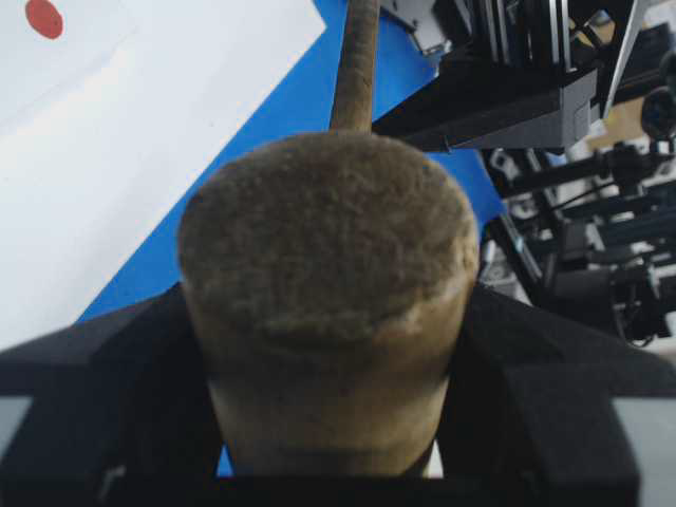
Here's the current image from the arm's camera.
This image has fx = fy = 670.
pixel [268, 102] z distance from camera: 0.484 m
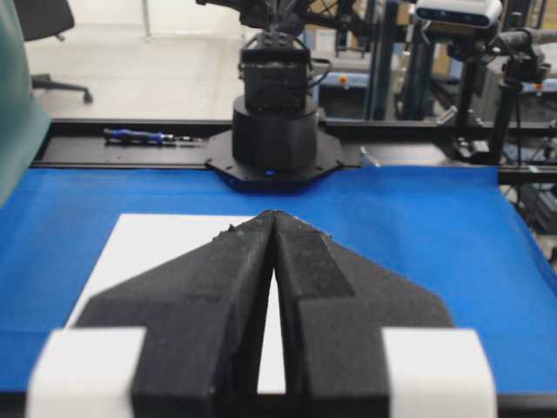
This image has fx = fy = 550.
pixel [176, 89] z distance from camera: 3.456 m
